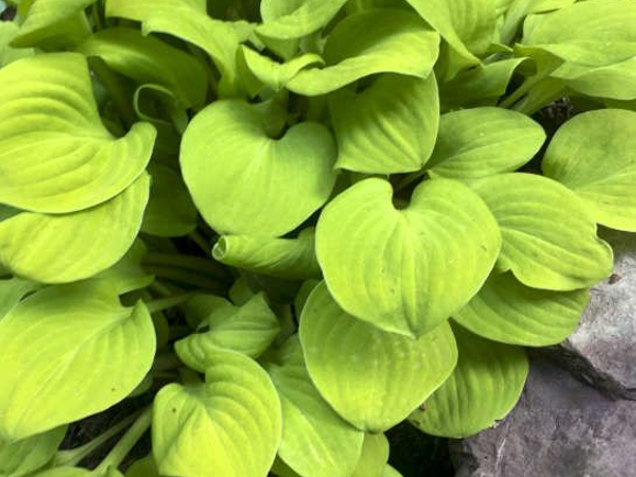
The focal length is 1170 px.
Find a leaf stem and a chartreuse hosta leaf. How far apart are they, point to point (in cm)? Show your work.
Leaf stem: at (91, 444), depth ≈ 75.3 cm
Chartreuse hosta leaf: at (47, 139), depth ≈ 69.1 cm
Offset across the image ≈ 19.6 cm
Depth offset = 75.3 − 69.1 = 6.2 cm
Distance = √(offset across the image² + depth offset²) = √(19.6² + 6.2²) = 20.6 cm
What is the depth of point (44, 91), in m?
0.696
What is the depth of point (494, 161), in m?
0.717
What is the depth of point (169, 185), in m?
0.779
